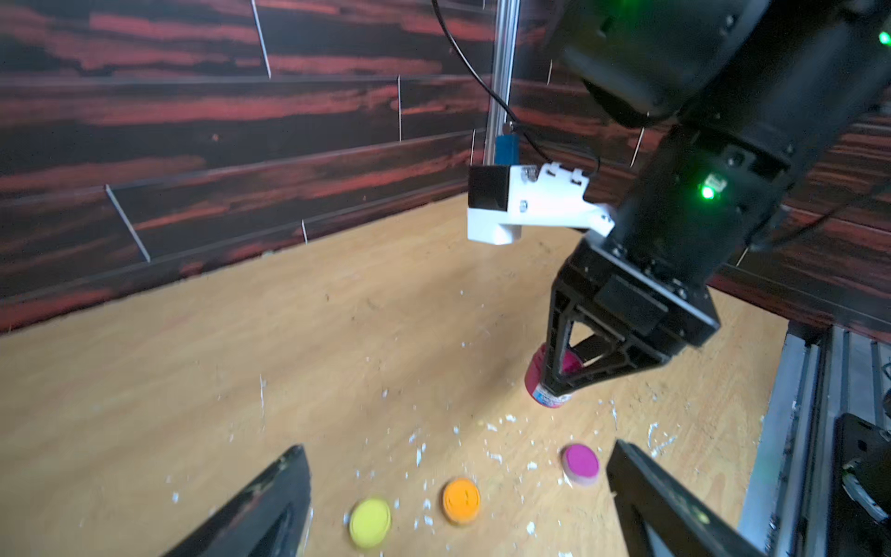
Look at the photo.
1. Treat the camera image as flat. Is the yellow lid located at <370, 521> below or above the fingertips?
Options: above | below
below
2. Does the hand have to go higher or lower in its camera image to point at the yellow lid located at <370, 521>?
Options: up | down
down
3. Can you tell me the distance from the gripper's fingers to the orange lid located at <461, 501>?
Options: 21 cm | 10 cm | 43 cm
21 cm
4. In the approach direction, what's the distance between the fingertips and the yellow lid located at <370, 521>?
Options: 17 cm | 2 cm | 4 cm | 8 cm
8 cm
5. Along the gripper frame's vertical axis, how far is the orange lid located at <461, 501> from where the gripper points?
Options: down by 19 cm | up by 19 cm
down by 19 cm
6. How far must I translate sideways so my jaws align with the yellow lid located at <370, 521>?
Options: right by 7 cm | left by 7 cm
left by 7 cm
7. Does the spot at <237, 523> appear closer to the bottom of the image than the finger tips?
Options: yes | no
yes
